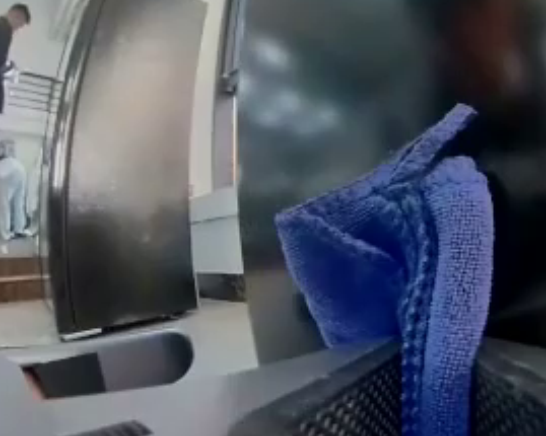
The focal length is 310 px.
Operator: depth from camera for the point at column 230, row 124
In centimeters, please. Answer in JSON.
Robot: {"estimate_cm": 179.5}
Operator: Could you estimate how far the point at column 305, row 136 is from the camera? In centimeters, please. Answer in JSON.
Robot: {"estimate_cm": 15.9}
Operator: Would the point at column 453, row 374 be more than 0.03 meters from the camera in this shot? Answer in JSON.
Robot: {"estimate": true}
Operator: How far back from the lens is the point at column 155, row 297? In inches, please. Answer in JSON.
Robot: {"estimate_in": 39.1}
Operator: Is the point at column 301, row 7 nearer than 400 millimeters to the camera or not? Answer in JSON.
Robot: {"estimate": true}
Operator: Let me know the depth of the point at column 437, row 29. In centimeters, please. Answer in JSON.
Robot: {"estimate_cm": 9.8}
